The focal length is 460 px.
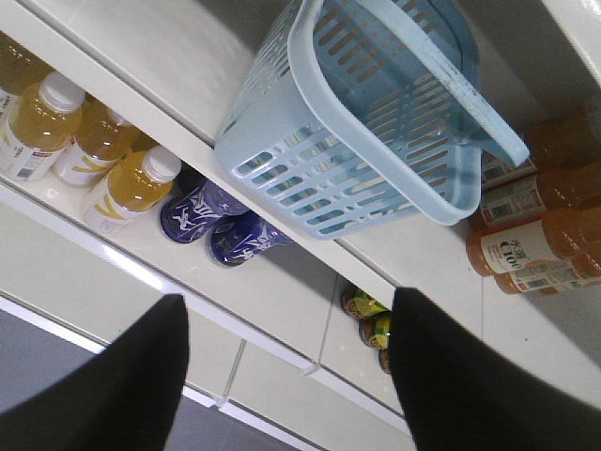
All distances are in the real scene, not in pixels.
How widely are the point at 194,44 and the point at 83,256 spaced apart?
558 millimetres

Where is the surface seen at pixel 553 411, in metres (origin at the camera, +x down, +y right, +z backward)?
(0.030, 0.039, -0.068)

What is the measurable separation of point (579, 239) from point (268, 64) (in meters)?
0.440

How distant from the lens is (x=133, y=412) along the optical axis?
3.09 inches

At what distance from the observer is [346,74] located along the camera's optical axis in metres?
0.552

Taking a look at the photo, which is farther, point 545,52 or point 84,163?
point 545,52

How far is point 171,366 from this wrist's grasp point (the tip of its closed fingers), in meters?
0.033

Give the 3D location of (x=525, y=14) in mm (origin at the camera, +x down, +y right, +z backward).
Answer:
(-259, 314, -619)

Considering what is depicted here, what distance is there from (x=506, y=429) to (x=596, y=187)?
2.010 feet

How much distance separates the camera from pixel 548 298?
2.673 ft

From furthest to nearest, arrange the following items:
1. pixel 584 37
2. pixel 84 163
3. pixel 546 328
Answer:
pixel 546 328 → pixel 84 163 → pixel 584 37

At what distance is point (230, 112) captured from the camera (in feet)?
1.418

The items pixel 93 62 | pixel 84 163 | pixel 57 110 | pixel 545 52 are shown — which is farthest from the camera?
pixel 545 52

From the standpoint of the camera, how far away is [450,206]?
34.4 centimetres

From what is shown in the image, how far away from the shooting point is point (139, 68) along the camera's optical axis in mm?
411

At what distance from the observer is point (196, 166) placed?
1.445ft

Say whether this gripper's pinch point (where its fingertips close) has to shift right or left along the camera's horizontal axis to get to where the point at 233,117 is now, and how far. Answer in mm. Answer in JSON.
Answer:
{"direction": "left", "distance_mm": 49}

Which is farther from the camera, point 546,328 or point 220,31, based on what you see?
point 546,328

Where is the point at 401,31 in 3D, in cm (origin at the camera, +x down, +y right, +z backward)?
(-10.2, 6.5, -26.7)

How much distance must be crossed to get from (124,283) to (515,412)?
3.009ft

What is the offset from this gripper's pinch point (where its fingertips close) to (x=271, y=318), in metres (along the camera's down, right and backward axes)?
(0.158, -0.030, -0.669)

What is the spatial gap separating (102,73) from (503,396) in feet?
1.301

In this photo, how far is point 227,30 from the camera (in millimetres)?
503

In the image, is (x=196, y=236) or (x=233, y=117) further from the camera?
(x=196, y=236)

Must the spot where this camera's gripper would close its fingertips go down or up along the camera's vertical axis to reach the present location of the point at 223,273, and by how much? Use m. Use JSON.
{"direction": "down", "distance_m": 0.077}

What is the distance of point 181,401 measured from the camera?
1.068m

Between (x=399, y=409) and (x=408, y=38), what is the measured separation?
0.823 metres
